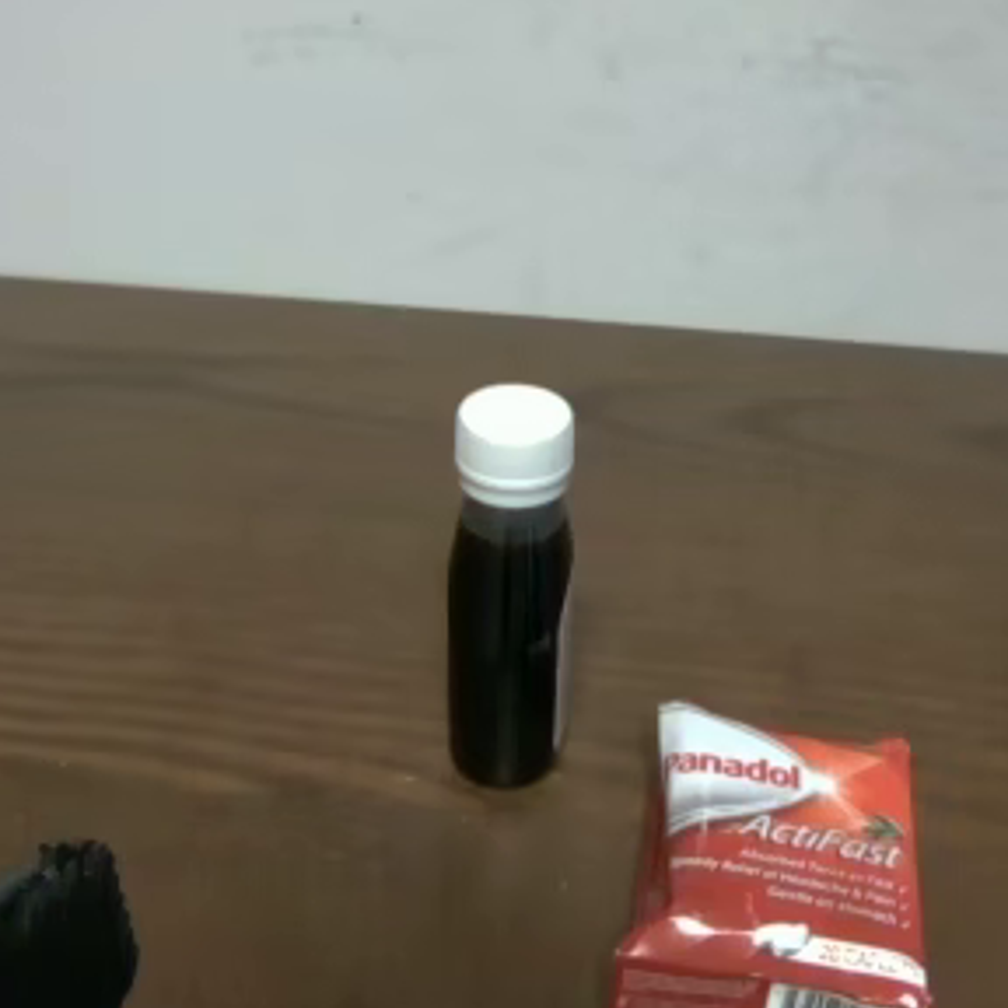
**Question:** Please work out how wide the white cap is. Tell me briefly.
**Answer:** Looks like 28 millimetres.

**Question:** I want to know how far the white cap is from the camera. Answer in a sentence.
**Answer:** Its depth is about 281 millimetres.

